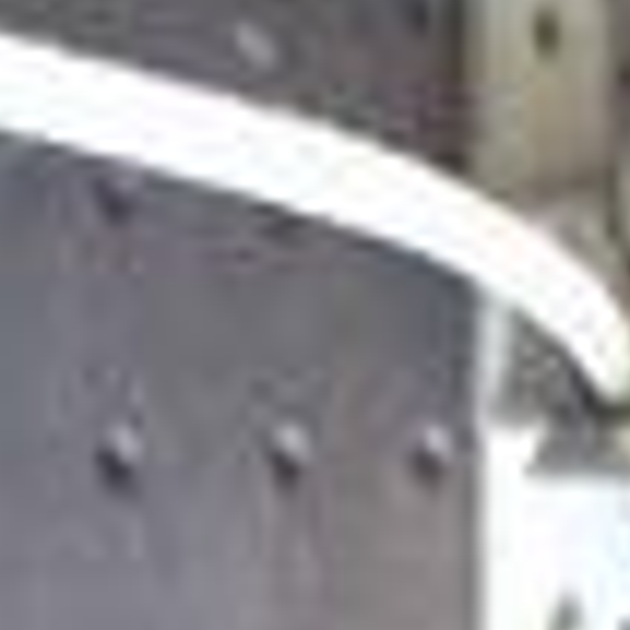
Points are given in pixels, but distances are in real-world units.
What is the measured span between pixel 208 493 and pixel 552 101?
0.075 meters

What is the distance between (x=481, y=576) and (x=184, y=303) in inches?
2.20

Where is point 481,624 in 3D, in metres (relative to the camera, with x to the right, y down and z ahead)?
(0.024, 0.033, 0.178)

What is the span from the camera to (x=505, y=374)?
0.182 m

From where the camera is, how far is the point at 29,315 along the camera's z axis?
0.459 feet

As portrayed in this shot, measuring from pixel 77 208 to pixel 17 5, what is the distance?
19mm

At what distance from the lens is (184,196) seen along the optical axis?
0.153 meters

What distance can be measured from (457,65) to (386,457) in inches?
1.76

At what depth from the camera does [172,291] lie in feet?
0.496

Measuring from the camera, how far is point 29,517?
0.138 meters

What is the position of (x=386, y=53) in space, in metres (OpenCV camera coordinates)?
(0.010, -0.027, 0.174)

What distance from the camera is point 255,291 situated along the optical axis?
0.159 metres

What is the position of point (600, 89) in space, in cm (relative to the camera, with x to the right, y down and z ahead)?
(4.6, -2.8, 19.9)

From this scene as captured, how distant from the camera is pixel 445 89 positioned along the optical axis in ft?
0.591

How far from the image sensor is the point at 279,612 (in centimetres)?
15.8

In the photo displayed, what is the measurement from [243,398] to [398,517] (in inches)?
1.09

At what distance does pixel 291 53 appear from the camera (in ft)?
0.539
